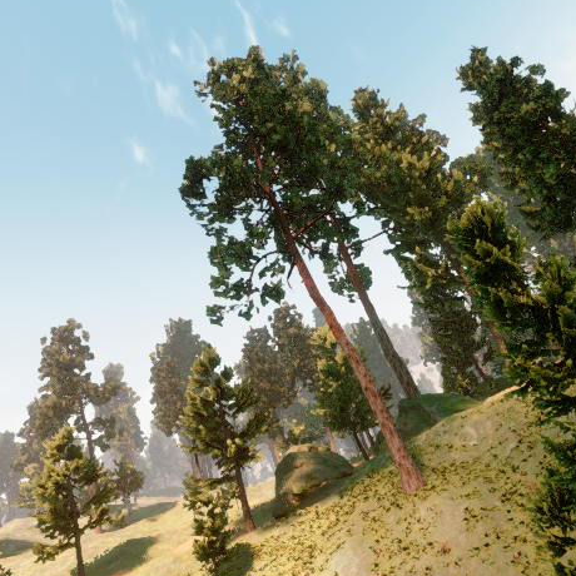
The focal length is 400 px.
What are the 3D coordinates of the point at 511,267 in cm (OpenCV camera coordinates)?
(680, -67, 1156)

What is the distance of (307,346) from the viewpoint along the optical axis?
73528mm

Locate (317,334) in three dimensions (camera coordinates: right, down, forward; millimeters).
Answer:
(4559, 6495, 58363)

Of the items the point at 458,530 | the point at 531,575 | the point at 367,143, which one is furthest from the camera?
the point at 367,143

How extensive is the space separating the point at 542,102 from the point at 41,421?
75714 millimetres

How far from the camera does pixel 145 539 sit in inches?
1796

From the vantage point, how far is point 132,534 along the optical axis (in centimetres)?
5802

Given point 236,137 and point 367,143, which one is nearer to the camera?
point 236,137

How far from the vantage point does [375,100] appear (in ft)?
208

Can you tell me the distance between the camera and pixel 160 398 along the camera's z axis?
7526cm

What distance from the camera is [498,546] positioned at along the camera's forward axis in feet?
70.1

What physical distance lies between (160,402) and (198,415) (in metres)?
39.5

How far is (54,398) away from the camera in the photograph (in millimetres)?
65587

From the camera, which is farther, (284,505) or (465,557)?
(284,505)

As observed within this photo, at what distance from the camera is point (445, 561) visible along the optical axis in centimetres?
2195

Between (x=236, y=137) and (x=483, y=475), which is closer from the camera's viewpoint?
(x=483, y=475)

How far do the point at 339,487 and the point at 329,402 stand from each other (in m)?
12.0

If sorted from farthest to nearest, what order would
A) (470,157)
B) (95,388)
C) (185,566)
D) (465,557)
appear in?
(95,388) → (470,157) → (185,566) → (465,557)

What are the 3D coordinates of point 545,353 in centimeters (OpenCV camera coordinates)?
(702, 174, 1043)

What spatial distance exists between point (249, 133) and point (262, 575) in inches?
1578

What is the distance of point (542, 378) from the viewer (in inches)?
385

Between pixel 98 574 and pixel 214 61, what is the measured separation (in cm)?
5518

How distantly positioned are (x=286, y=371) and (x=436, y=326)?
26615 millimetres
